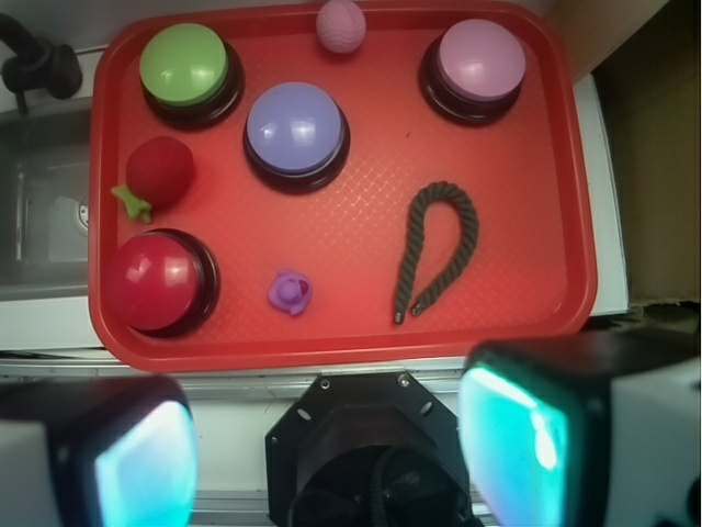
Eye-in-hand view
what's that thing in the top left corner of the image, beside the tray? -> It's a black faucet over a grey sink.
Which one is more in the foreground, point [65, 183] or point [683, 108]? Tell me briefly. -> Point [683, 108], I think.
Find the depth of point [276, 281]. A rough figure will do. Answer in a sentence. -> It's 279 millimeters away.
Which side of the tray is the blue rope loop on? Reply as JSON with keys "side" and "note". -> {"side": "right", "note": "the rope is dark grey-green, not blue"}
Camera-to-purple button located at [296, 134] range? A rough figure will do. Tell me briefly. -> 262 millimeters or so.
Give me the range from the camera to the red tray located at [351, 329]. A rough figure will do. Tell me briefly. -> Roughly 288 millimeters from the viewpoint.
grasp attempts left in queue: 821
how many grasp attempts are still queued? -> There are 821 grasp attempts left in the queue.
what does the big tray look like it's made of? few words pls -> Molded plastic, by the look
